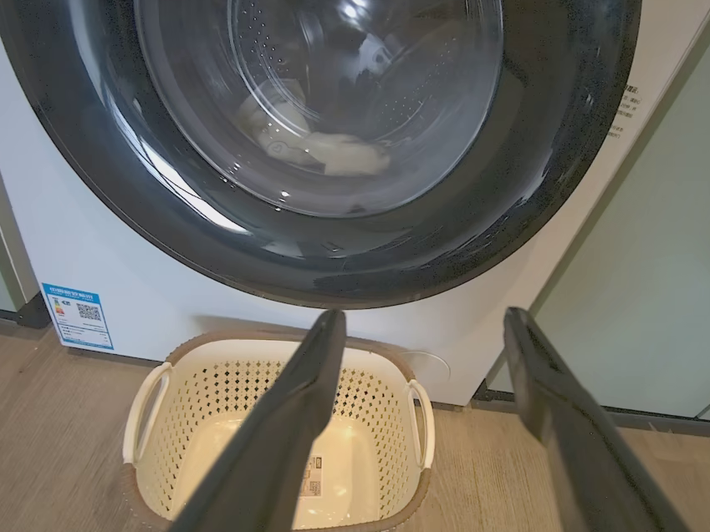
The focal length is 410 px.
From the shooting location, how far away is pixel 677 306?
47.5 centimetres

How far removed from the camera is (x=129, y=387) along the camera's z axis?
63.4 centimetres

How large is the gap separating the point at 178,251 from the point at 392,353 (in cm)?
27.9

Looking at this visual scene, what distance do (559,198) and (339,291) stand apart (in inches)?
9.62

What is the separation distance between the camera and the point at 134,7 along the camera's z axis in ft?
1.13

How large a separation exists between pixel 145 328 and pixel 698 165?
26.86 inches

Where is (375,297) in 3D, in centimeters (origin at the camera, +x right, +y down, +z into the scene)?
(2.3, 3.5, 44.9)

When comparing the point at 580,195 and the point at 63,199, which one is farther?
the point at 63,199

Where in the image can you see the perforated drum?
[393, 92]

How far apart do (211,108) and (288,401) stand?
391 millimetres

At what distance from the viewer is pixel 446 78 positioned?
34.0cm

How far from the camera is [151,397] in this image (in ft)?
1.57

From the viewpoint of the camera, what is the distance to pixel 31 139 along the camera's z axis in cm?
42.5

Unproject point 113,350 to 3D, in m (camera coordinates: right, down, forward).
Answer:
(-0.335, 0.119, 0.629)

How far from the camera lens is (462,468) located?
0.60 meters

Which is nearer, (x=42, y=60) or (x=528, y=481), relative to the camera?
(x=42, y=60)

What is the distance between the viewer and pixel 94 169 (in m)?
0.40

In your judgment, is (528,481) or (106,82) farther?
(528,481)
